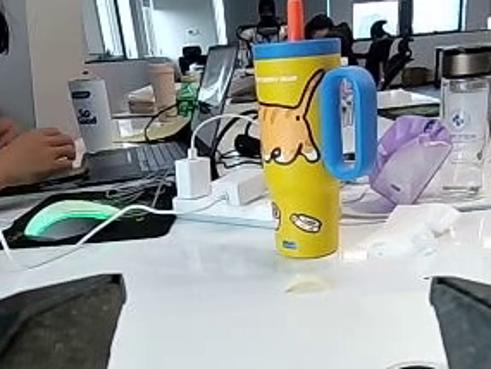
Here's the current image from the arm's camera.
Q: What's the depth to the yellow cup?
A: 47.4 centimetres
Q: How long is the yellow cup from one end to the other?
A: 20.6 centimetres
